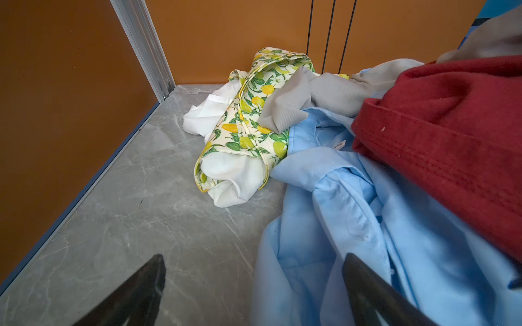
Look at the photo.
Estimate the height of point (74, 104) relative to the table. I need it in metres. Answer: approximately 0.055m
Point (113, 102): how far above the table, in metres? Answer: approximately 0.023m
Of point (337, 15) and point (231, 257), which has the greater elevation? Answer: point (337, 15)
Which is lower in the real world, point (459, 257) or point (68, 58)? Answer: point (459, 257)
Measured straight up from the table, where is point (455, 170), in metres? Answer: approximately 0.093m
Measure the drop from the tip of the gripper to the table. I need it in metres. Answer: approximately 0.075m
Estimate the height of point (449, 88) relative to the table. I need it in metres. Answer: approximately 0.106m
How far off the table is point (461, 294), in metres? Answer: approximately 0.051m
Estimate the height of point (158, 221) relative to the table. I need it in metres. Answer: approximately 0.000m
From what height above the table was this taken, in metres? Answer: approximately 0.178m
